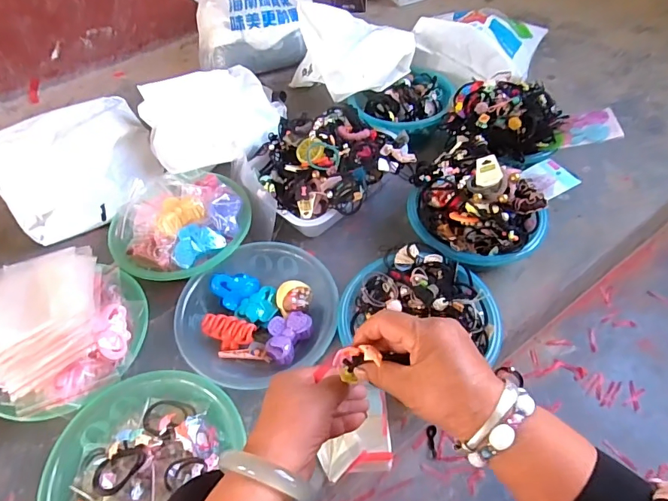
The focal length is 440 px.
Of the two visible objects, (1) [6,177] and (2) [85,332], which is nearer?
(2) [85,332]

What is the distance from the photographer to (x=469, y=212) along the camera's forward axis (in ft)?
2.283

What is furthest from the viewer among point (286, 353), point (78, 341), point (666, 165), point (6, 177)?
point (666, 165)

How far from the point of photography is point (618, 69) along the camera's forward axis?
44.36 inches

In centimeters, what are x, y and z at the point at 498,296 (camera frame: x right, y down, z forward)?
(27.5, 7.7, 73.8)

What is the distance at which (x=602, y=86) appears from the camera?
1.114 m

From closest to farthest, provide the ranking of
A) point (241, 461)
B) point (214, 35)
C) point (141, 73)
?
point (241, 461) < point (214, 35) < point (141, 73)

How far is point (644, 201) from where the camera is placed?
864 mm

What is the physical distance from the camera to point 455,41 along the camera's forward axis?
39.11 inches

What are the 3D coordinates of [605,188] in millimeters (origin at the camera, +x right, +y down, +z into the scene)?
(544, -124, 885)

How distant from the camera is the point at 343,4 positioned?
135.0cm

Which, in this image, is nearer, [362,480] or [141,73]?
[362,480]

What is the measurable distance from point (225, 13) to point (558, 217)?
89.9 centimetres

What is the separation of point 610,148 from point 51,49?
134.5 centimetres

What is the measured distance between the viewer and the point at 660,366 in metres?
0.855

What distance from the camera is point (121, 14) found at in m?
1.170

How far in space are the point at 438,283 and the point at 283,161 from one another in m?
0.366

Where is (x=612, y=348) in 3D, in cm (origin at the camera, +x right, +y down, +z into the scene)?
(56.0, 19.7, 88.7)

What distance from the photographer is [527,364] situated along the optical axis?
85.8 centimetres

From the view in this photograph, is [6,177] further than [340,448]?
Yes

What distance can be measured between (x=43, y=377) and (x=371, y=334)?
18.34 inches

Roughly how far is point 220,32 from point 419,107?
0.540 m

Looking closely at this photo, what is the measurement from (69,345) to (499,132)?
77.0cm
